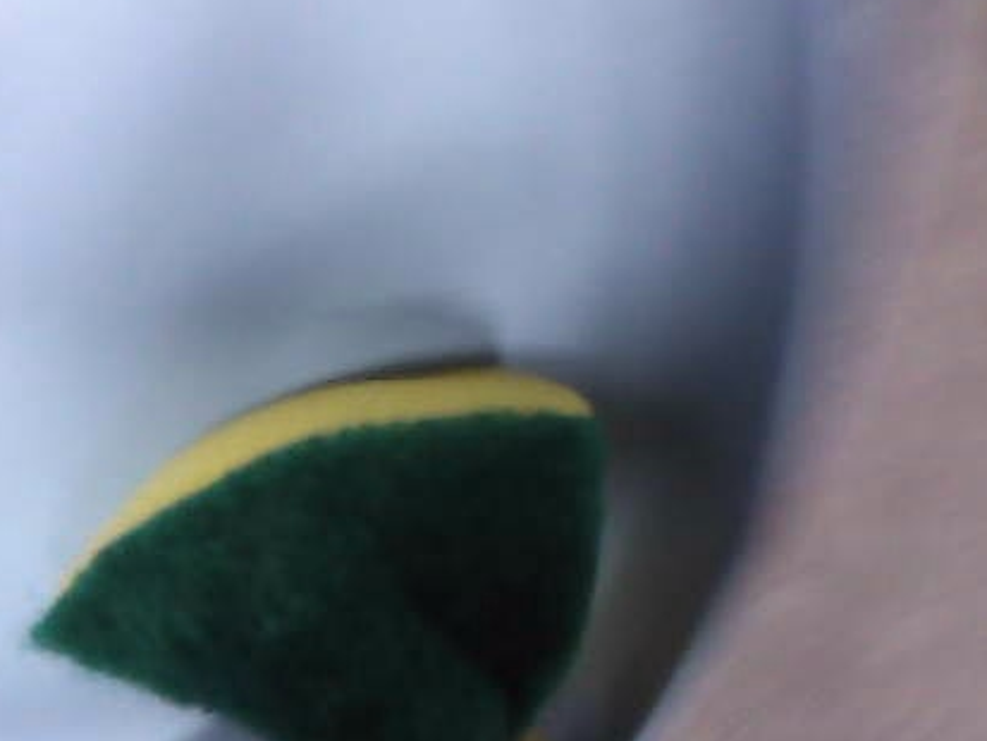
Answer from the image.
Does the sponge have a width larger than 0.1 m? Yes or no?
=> No.
